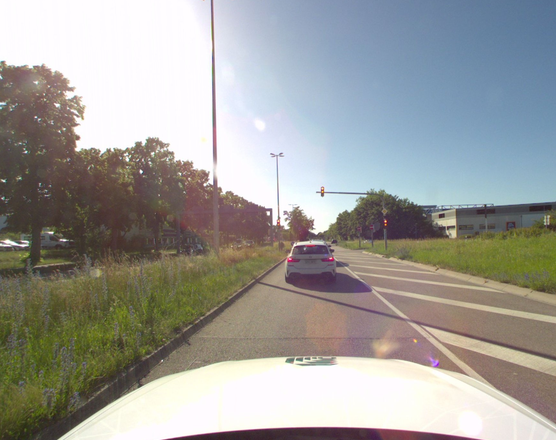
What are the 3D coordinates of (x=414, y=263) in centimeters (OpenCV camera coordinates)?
(767, 238, 1662)

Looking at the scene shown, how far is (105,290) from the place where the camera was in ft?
19.9

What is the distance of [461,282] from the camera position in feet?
32.4

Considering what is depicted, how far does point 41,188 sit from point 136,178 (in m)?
12.1

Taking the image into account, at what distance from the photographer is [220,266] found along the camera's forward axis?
12.8 meters

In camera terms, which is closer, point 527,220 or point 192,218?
point 192,218

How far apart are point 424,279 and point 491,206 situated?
77.3 meters

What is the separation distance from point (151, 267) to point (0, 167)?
21778mm

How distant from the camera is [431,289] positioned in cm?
873

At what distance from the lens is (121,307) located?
208 inches

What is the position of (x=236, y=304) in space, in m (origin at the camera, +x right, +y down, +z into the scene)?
(-0.98, 2.02, 7.60)

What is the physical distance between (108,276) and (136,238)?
53.3 m

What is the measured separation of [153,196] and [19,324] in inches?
1429

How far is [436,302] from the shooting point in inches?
271

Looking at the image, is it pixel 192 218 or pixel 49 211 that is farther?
pixel 192 218

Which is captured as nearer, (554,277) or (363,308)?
(363,308)

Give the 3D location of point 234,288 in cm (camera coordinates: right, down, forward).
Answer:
(-120, 192, 888)

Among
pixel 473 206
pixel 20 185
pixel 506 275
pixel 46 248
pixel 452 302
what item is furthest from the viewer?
pixel 473 206

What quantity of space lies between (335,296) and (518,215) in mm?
81946

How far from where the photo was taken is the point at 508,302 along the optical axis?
6592 millimetres

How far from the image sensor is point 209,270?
11.1 m

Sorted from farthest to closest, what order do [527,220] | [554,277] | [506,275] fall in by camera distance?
[527,220] > [506,275] > [554,277]

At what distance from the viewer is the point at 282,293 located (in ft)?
28.8
